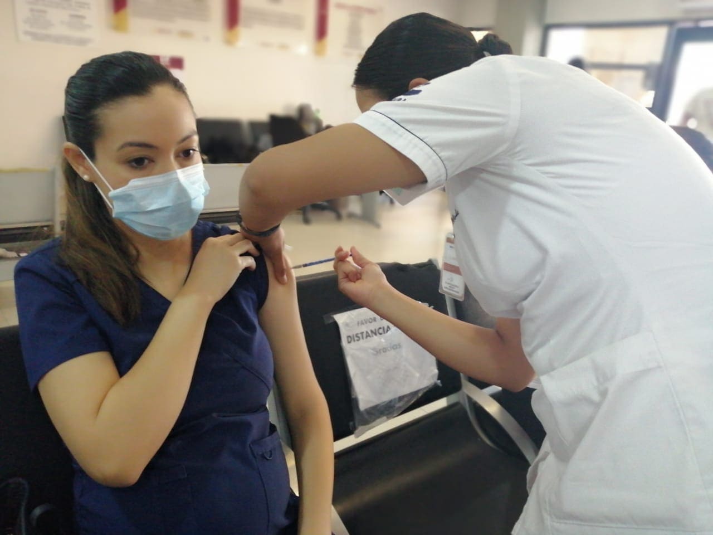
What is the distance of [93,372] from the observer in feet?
2.60

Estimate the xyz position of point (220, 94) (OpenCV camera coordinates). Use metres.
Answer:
(-1.43, -1.83, 5.31)

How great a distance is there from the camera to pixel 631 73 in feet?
21.5

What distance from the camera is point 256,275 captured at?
107cm

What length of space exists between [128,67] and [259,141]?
15.5 feet

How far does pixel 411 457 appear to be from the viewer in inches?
60.0

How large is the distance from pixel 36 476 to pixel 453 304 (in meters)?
1.21

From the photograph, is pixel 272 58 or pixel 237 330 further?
pixel 272 58

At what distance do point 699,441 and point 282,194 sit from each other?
640mm

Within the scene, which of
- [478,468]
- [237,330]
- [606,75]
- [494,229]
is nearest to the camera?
[494,229]

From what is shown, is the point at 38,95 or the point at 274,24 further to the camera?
the point at 274,24

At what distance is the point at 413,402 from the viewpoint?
1565mm

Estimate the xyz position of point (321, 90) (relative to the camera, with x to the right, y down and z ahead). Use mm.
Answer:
(-414, -2104, 5980)

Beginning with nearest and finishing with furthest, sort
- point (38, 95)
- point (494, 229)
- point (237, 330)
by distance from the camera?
point (494, 229), point (237, 330), point (38, 95)

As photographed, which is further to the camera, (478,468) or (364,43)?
(364,43)

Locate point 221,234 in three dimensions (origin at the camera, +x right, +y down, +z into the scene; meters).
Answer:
(-0.31, -0.08, 1.15)

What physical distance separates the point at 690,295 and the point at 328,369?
886 millimetres

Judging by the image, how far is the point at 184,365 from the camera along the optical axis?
2.71ft

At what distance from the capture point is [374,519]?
1.30 metres

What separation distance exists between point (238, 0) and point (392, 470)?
17.2 feet

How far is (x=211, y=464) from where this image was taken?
89 centimetres

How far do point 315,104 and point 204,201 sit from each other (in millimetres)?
5240

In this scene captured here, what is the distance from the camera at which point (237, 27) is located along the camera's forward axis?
525 cm
